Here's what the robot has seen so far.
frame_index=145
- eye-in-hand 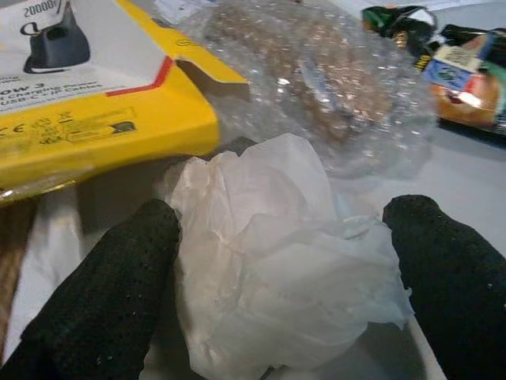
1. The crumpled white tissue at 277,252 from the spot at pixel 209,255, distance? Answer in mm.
21 millimeters
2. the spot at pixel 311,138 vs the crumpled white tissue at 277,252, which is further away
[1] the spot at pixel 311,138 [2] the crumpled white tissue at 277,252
1
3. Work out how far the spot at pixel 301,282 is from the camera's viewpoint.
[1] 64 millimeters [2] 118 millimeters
1
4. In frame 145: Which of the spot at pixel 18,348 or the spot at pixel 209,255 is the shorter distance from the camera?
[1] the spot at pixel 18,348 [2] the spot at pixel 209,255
1
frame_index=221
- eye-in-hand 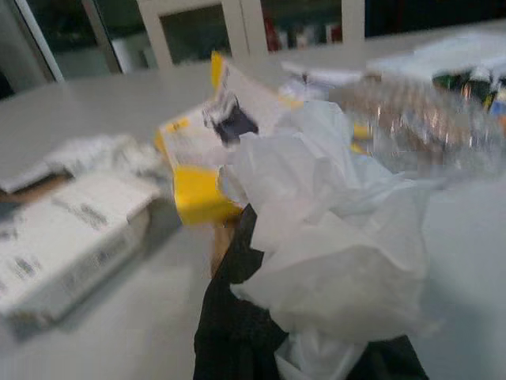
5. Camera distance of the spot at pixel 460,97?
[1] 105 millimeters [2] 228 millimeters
2
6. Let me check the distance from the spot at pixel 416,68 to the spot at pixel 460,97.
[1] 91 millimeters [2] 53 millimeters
1
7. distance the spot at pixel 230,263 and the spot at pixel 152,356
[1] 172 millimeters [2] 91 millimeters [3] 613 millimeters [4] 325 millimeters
2
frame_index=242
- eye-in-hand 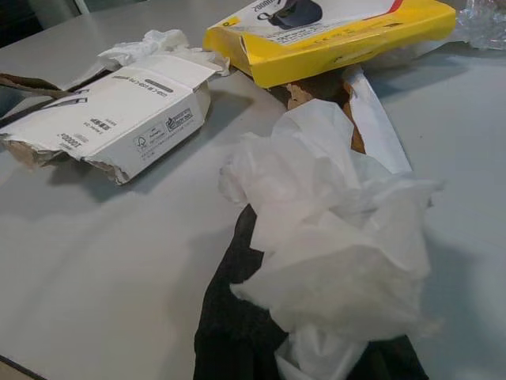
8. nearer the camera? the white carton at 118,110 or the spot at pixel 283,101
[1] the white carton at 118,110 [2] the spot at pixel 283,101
1
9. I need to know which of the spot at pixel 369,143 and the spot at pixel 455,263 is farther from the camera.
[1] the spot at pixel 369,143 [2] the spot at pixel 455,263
1
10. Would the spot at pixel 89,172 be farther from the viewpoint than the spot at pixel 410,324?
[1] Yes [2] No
1
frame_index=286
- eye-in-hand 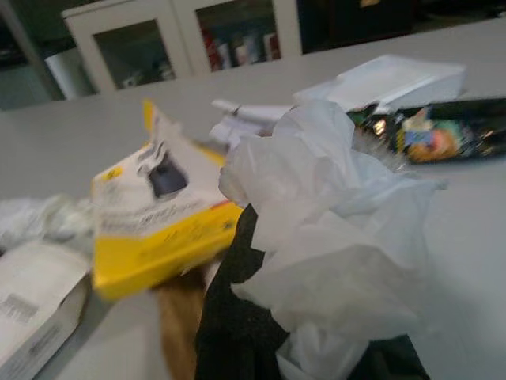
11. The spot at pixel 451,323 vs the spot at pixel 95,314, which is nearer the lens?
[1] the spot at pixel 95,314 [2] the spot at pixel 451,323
2
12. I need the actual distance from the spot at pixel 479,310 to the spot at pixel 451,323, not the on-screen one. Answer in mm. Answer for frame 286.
15 millimeters
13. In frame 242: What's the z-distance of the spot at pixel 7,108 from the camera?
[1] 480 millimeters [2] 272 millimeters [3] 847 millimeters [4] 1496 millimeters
2
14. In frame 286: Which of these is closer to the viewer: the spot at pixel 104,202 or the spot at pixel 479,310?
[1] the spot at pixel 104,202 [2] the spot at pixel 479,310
2
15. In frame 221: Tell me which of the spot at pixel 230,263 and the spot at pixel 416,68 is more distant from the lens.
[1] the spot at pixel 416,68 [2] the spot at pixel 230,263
1
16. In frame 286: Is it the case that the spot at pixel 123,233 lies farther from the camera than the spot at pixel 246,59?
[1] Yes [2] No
2
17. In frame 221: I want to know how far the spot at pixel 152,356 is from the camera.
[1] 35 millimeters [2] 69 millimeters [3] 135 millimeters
3
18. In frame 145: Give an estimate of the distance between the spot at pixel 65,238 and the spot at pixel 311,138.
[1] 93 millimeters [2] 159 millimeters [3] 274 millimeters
1
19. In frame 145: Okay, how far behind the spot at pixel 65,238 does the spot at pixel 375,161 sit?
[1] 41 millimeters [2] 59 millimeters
1
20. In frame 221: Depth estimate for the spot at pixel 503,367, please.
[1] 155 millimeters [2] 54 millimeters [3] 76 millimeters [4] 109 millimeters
4
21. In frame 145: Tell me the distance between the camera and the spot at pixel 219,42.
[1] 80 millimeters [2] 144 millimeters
2
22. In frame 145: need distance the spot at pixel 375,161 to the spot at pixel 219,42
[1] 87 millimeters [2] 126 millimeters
1
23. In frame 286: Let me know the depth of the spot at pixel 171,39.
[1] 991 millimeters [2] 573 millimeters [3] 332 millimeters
1
